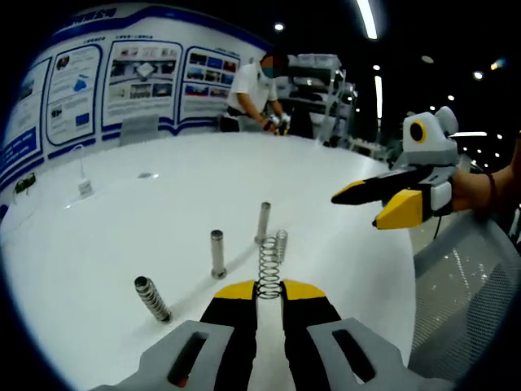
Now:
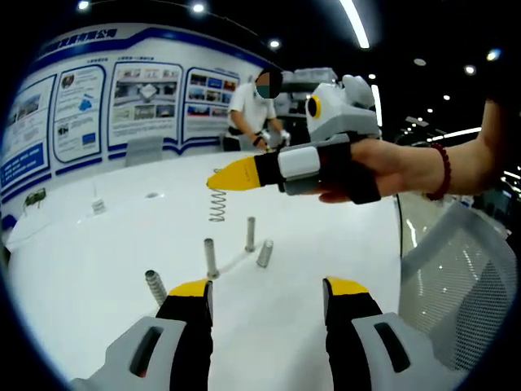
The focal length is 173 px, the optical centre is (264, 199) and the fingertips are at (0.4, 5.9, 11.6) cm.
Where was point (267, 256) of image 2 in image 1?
[281, 249]
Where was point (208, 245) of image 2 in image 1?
[216, 239]
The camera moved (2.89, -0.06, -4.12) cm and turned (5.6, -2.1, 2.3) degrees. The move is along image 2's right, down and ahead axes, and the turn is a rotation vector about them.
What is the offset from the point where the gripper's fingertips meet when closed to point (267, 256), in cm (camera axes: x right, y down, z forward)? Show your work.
Match in image 1: (281, 249)
Lens distortion: small
Corrected for the turn = (281, 249) rotated by (-5.6, 2.1, -2.3) degrees = (291, 267)
Shift in x = 291 - 267 = 24 px
Pixels from centre = 291 - 264 = 27 px
Depth = (focal length * move right - pixels from centre * move ahead) / shift = (173 * 2.89 - 27 * (-4.12)) / 24 = (499.97 - (-111.24)) / 24 = 611.21 / 24 = 25.5 cm
Right of the camera ~ 0.5 cm
Down from the camera ~ 8.7 cm
Offset = (right, down, depth) - fingertips = (0.5, 8.7, 25.5) - (0.4, 5.9, 11.6) = (0.1, 2.8, 13.9) cm
Is that point where the fingertips would close? no
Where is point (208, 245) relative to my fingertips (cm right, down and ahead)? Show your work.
Match in image 1: (216, 239)
Lens distortion: too large to triangulate
Depth ~ 18.4 cm
Right of the camera ~ -6.3 cm
Down from the camera ~ 5.2 cm
Offset = (right, down, depth) - fingertips = (-6.3, 5.2, 18.4) - (0.4, 5.9, 11.6) = (-6.7, -0.7, 6.8) cm
Is that point where the fingertips would close? no
